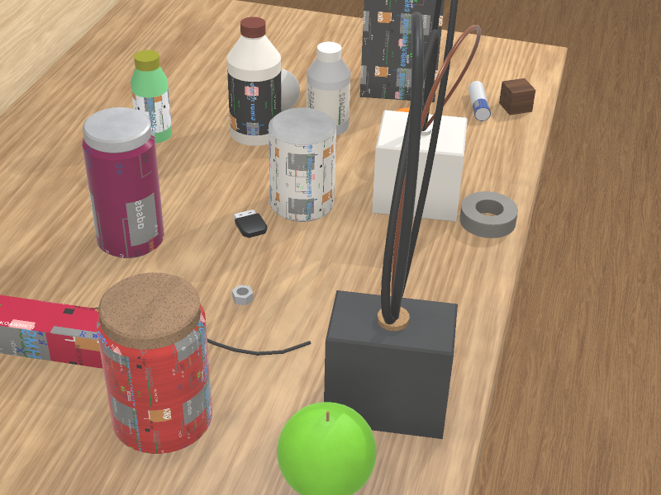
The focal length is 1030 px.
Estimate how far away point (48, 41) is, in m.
1.42
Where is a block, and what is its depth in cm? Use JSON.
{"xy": [517, 96], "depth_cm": 134.9}
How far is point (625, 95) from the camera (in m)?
3.00
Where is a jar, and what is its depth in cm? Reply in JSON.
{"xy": [155, 362], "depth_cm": 82.6}
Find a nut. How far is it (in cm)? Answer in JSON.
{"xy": [242, 294], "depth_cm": 106.8}
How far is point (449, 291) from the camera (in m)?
1.08
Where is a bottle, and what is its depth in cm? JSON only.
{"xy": [253, 83], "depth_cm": 123.8}
